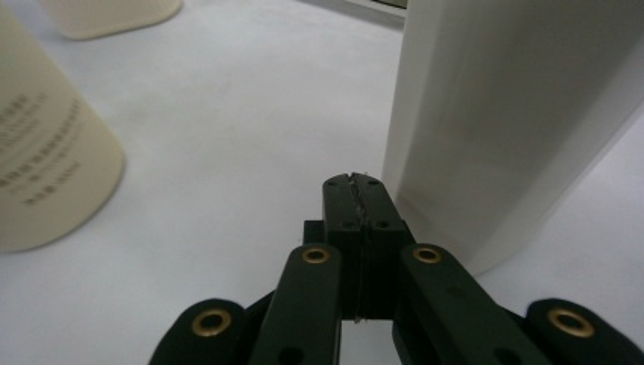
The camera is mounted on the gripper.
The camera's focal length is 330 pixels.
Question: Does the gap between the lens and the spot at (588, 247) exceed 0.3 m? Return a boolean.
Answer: False

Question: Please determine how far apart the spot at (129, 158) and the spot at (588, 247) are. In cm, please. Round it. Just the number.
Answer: 22

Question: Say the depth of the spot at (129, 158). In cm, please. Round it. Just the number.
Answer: 18

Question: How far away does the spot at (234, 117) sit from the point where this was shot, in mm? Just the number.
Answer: 192

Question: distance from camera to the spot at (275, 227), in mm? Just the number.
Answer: 149

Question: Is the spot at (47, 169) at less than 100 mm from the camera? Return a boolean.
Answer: False

